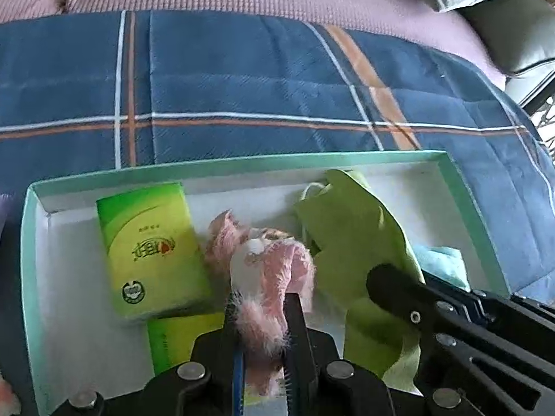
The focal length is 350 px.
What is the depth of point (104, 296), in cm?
16.3
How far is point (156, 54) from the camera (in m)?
0.250
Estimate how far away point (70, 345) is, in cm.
14.7
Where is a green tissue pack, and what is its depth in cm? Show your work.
Location: (154, 259)
Endpoints: (106, 260), (197, 241)
Apparent span = sqrt((197 - 106)**2 + (260 - 241)**2) = 93 px
Real span ~ 4.5 cm
Depth = focal length * real span / apparent span = 350 * 4.5 / 93 = 16.9 cm
